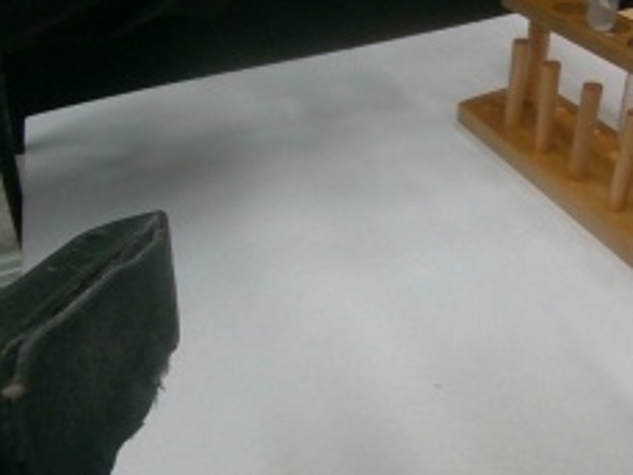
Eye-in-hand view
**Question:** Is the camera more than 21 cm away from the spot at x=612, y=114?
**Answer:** yep

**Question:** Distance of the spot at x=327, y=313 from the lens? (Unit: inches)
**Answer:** roughly 11.5 in

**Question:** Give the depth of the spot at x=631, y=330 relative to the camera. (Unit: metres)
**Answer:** roughly 0.261 m

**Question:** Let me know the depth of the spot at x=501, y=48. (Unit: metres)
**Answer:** roughly 0.483 m

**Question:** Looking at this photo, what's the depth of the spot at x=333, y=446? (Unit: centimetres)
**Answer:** roughly 24.1 cm

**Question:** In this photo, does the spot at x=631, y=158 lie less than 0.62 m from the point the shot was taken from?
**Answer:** yep

